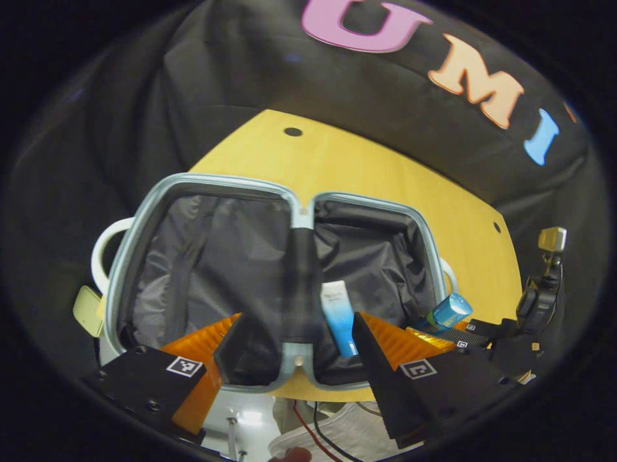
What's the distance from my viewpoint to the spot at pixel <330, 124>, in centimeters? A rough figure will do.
Roughly 58 cm.
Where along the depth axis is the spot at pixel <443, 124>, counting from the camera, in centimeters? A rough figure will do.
43 cm, roughly.
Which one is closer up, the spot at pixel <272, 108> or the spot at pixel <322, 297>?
The spot at pixel <322, 297>.
